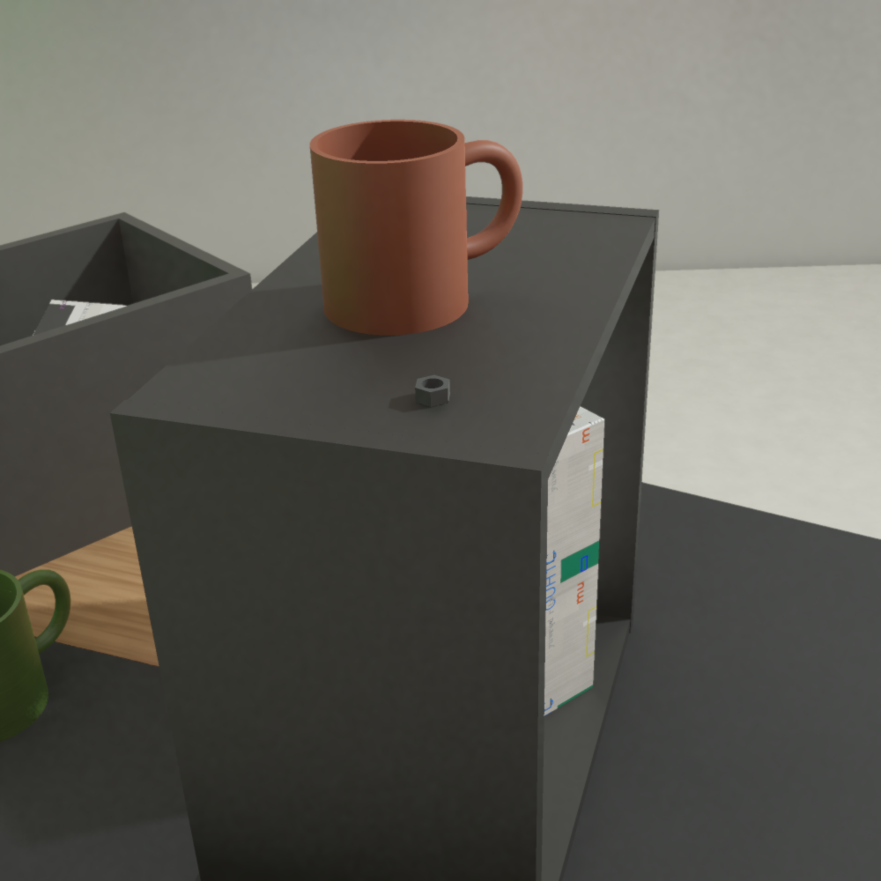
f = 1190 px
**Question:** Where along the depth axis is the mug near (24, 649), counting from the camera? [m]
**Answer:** Approximately 0.708m.

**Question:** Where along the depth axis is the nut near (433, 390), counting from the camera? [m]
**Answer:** Approximately 0.459m.

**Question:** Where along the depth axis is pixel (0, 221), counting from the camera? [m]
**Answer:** Approximately 3.667m.

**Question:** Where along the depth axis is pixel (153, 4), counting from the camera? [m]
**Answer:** Approximately 3.349m.

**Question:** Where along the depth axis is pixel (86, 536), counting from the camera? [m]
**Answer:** Approximately 0.887m.

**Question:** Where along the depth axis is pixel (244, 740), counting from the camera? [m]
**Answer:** Approximately 0.536m.

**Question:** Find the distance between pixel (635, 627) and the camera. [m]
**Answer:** Looks like 0.788m.

